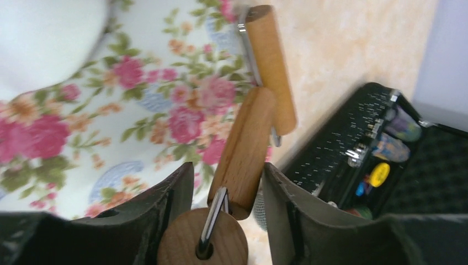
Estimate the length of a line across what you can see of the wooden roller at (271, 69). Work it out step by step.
Physical size ≈ 2.1 cm
Edge pixels: (259, 72), (286, 67)
Size in pixels = √((286 - 259)² + (72 - 67)²) = 27 px
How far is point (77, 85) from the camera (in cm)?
12.4
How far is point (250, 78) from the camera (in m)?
0.196
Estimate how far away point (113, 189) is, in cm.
15.9
